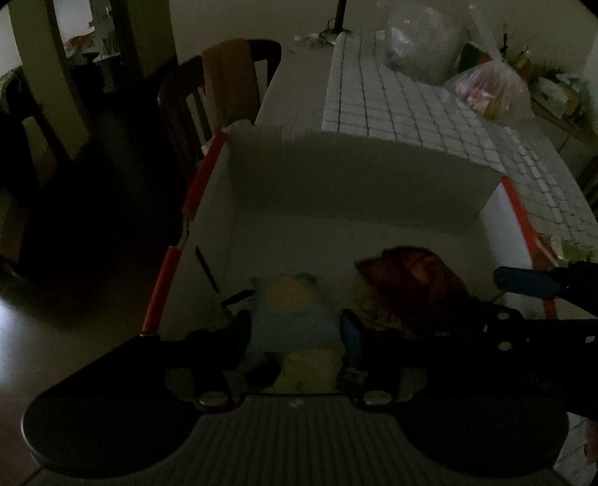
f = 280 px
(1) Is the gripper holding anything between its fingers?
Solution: No, the gripper's fingers look open, with nothing clearly gripped between them.
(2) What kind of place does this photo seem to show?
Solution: It looks like a dimly lit room in a home, with wooden chairs and a table with a checked covering.
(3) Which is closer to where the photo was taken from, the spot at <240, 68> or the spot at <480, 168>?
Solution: The spot at <480, 168>
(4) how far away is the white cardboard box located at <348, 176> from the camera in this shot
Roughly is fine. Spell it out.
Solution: Ten inches
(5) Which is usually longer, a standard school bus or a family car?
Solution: A standard school bus is usually much longer than a family car.
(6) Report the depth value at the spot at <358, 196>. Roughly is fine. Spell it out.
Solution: Eleven inches
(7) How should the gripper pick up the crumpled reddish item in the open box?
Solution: Close the fingers gently around a raised fold and lift slowly, keeping clear of the box's sides.
